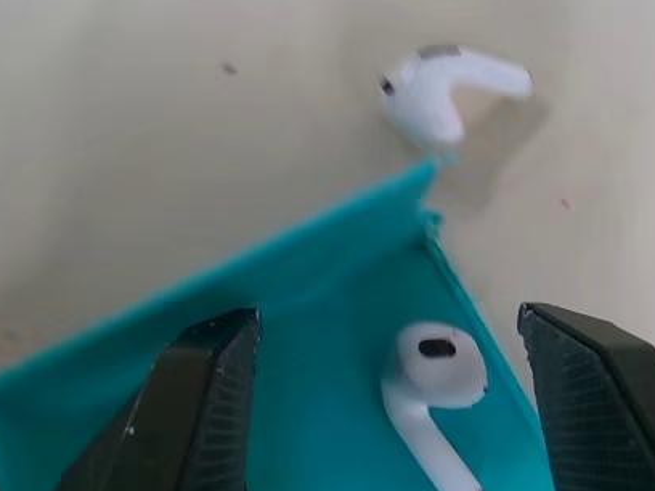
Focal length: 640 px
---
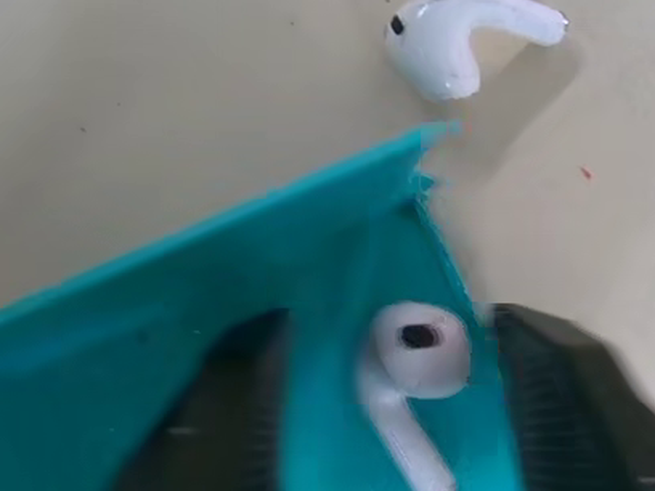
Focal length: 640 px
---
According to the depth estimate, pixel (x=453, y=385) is 9 cm from the camera.
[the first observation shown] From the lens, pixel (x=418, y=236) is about 12 cm away.
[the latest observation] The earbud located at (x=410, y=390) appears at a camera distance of 9 cm.
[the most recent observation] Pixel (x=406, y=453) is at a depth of 10 cm.
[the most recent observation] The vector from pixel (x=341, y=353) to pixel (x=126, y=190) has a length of 5 cm.
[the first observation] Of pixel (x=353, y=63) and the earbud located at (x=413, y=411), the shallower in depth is the earbud located at (x=413, y=411).
